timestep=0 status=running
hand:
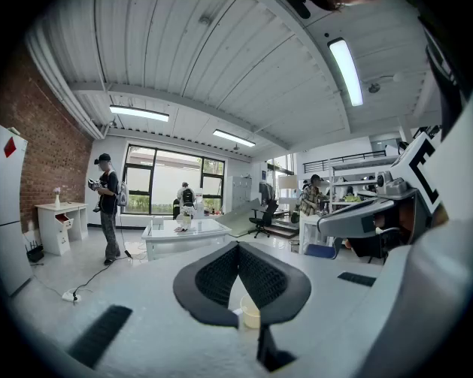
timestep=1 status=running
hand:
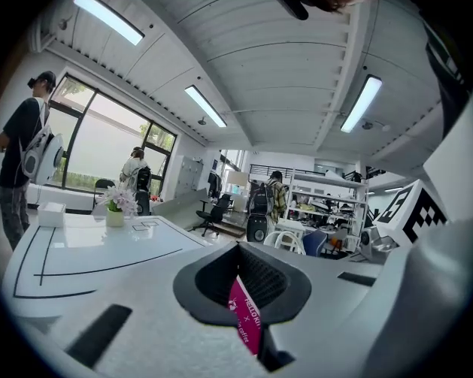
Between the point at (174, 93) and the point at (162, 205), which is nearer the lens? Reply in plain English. That would be the point at (174, 93).
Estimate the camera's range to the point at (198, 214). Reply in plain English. Depth: 2.6 m.
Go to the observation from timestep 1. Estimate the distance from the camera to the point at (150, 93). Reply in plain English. 1.7 m from the camera.
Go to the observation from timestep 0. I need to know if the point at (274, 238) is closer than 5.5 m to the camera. yep
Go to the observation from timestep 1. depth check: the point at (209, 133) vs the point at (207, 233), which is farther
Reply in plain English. That's the point at (209, 133).
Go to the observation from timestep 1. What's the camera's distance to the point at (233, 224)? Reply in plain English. Estimated at 3.2 m.
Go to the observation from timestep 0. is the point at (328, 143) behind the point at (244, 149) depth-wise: nope
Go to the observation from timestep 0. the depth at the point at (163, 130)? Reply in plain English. 2.7 m or so.
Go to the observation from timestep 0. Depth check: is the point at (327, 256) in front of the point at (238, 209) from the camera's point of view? yep
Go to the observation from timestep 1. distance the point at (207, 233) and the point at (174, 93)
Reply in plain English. 3.3 m or so.
